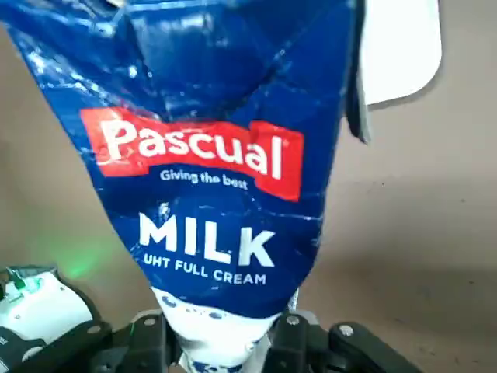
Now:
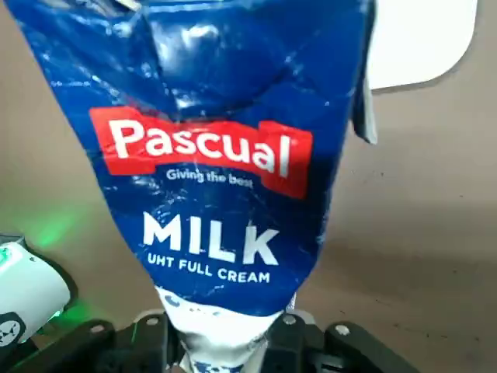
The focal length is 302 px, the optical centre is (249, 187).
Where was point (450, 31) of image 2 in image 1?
[420, 53]
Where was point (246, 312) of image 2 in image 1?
moved
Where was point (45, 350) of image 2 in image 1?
on the gripper
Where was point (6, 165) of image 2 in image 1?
[49, 200]
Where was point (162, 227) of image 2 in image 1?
moved
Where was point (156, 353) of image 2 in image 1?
on the gripper
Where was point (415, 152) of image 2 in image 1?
[410, 161]
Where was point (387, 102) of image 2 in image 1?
[377, 117]
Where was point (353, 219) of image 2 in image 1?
[361, 232]
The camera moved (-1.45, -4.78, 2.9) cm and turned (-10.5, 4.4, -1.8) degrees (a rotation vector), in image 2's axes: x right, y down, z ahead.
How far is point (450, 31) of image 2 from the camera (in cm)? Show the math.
In image 1: (420, 53)
Lens distortion: small
With the camera's turn undone = (420, 53) rotated by (10.5, -4.4, 1.8) degrees = (411, -7)
Shift in x = 411 - 450 = -39 px
Pixels from centre = 411 - 249 = 162 px
Depth = (focal length * move right - pixels from centre * move ahead) / shift = (302 * (-1.45) - 162 * 2.9) / (-39) = (-437.9 - 469.8) / (-39) = -907.7 / (-39) = 23.3 cm
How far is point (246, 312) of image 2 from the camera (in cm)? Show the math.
In image 1: it moved, so can't triangulate
Estimated depth ~ 9.4 cm
